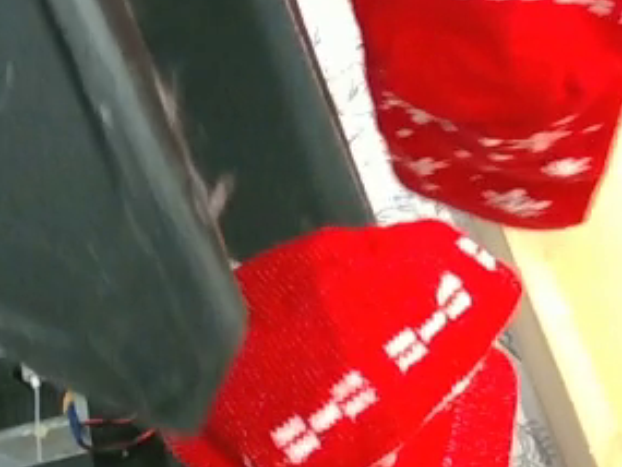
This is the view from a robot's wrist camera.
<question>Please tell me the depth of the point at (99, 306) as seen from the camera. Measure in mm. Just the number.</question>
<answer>64</answer>
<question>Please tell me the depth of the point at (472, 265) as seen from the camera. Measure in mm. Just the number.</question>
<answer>110</answer>
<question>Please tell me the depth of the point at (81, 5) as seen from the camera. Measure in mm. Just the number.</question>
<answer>63</answer>
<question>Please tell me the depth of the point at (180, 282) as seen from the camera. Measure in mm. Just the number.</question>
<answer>64</answer>
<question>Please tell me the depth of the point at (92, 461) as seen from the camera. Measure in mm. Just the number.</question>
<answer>426</answer>
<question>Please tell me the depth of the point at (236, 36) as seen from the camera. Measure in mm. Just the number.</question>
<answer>124</answer>
